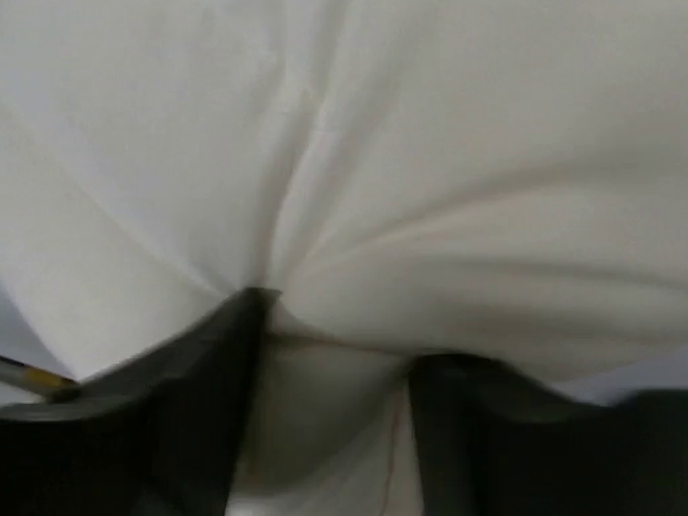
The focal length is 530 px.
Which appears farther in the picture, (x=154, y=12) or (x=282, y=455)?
(x=154, y=12)

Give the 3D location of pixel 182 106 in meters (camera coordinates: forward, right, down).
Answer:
(0.198, -0.062, -0.058)

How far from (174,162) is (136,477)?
15.3 cm

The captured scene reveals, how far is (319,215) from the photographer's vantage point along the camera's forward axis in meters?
0.159

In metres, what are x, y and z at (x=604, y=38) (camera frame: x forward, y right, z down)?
(0.133, 0.068, -0.058)

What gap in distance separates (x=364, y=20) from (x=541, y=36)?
52mm

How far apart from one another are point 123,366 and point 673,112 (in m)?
0.141

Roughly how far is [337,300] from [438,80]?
0.226ft

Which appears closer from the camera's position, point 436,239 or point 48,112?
point 436,239

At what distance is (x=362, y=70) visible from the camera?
15.7cm

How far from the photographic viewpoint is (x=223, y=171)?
0.188m

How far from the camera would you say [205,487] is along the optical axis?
0.317 feet

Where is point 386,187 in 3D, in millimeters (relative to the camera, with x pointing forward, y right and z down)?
(151, 12, -20)

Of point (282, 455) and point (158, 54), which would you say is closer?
point (282, 455)

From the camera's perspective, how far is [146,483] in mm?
70

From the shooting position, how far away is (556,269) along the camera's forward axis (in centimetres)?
13.3

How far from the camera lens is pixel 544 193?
5.41 inches

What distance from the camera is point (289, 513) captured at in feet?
0.512

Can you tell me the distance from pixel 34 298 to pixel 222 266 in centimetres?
11.4

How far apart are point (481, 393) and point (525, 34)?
10.6cm

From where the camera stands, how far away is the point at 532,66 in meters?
0.140
